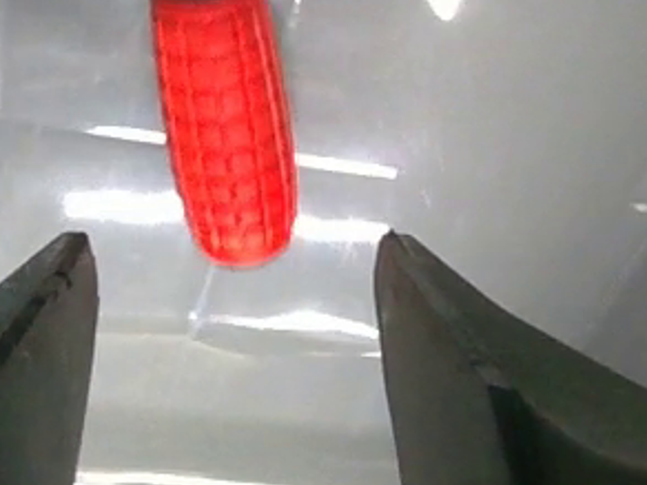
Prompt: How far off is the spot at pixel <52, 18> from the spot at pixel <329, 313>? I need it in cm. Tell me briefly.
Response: About 10.0 centimeters apart.

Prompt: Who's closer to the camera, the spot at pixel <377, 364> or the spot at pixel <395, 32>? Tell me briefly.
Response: The spot at pixel <395, 32> is closer.

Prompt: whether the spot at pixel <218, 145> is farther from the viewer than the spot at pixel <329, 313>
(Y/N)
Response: N.

